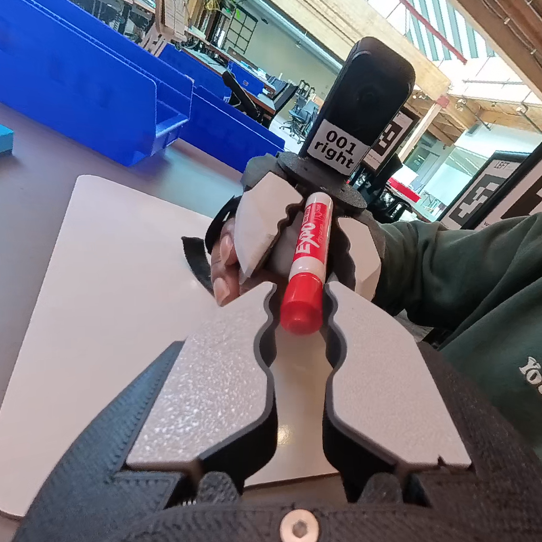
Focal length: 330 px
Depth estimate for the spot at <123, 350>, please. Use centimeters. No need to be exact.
20cm.
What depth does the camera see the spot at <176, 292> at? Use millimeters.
274mm.
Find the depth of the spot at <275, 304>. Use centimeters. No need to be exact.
12cm.
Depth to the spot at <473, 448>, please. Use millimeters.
59mm.
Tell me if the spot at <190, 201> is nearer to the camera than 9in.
No.
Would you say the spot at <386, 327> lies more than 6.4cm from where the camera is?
Yes.
